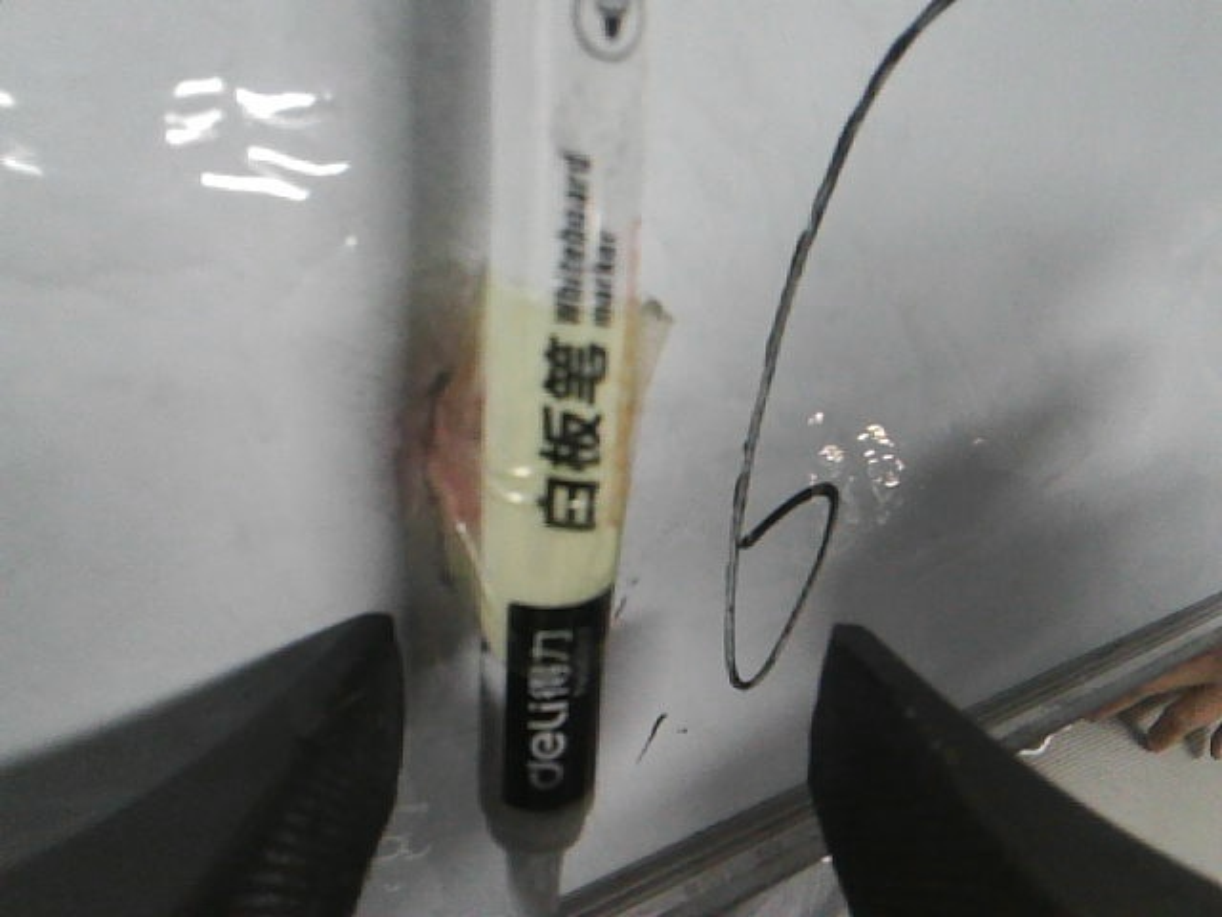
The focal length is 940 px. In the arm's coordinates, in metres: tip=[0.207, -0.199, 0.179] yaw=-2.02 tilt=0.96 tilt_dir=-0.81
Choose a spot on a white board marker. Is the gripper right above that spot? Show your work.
White board marker: at (552, 476)
Going straight down, the gripper lands at: (605, 689)
Error right in the picture ≈ -0.017 m
Error up in the picture ≈ 0.017 m
Picture right, in the arm's axes = (cos(yaw), sin(yaw)) = (cos(-2.02), sin(-2.02)) = (-0.434, -0.901)
Picture up, in the arm's axes = (-sin(yaw), cos(yaw)) = (0.901, -0.434)
Move = error right × picture right + error up × picture up = -0.017 × (-0.434, -0.901) + 0.017 × (0.901, -0.434) = (0.023, 0.008) m
New position = tip + move = (0.207, -0.199) + (0.023, 0.008) = (0.230, -0.191) m
Length of the move = √(0.023² + 0.008²) = 0.024 m
Lined up (within 0.02 m)? 0.024 ≥ 0.02, so no
